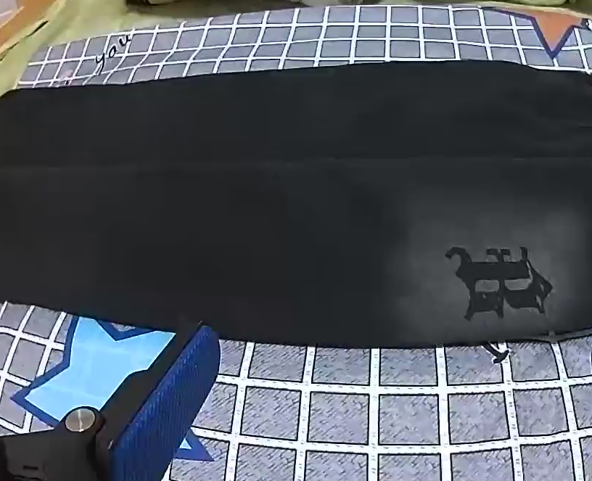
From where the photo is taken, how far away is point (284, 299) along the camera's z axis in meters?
0.311

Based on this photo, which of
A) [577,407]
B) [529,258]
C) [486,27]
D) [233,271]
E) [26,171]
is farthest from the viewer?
[486,27]

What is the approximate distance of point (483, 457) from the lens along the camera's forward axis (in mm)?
230

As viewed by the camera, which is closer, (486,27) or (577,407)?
(577,407)

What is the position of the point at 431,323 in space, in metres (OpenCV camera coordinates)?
(0.087, 0.056, 0.282)

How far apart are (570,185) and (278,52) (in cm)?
38.9

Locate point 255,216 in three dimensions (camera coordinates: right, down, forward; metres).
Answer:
(-0.031, -0.018, 0.341)

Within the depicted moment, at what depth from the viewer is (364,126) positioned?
1.377 feet

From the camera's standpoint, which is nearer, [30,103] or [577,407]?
[577,407]

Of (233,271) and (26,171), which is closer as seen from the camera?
(233,271)

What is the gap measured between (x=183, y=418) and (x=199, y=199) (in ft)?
0.902

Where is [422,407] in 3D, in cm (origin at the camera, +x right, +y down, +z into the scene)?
(7.4, 10.6, 25.9)

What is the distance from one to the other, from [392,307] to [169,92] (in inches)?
14.86

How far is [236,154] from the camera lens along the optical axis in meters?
0.427

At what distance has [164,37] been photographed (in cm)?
59.4

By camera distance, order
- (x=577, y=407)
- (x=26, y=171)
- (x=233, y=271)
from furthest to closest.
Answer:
(x=26, y=171) > (x=233, y=271) > (x=577, y=407)

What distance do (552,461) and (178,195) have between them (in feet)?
1.098

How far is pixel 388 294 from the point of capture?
0.969 feet

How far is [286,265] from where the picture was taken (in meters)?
0.320

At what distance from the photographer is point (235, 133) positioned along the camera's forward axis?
44.6cm

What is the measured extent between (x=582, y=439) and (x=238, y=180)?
314 mm

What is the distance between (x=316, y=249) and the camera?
1.051ft

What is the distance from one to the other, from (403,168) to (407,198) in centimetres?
2.9
